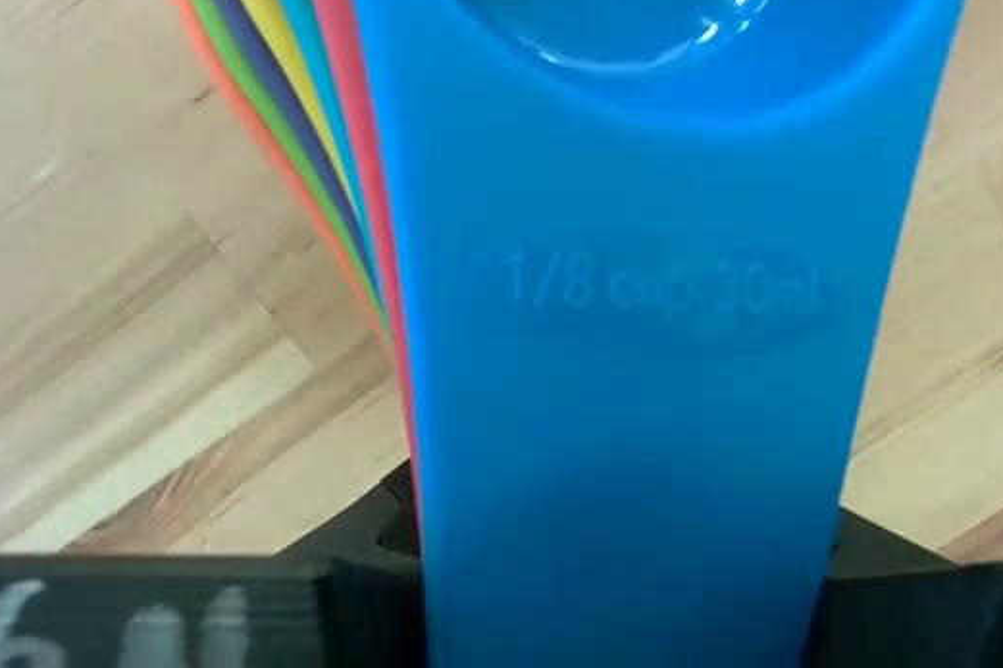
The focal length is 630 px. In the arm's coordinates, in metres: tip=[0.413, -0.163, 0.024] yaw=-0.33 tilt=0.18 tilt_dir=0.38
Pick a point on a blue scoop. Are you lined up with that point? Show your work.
Blue scoop: pixel (653, 129)
Where the gripper would land: (548, 379)
Error right in the picture ≈ -0.008 m, ignoring height (the point only appears right of the landing spot because of the viewpoint)
Error up in the picture ≈ 0.047 m
Picture right, in the arm's axes = (cos(yaw), sin(yaw)) = (cos(-0.33), sin(-0.33)) = (0.946, -0.324)
Picture up, in the arm's axes = (-sin(yaw), cos(yaw)) = (0.324, 0.946)
Move = error right * picture right + error up * picture up = -0.008 * (0.946, -0.324) + 0.047 * (0.324, 0.946) = (0.008, 0.047) m
Goal = tip + move = (0.413, -0.163) + (0.008, 0.047) = (0.421, -0.116) m
Length of the move = sqrt(0.008^2 + 0.047^2) = 0.048 m
Lined up (within 0.02 m)? 0.048 >= 0.02, so no
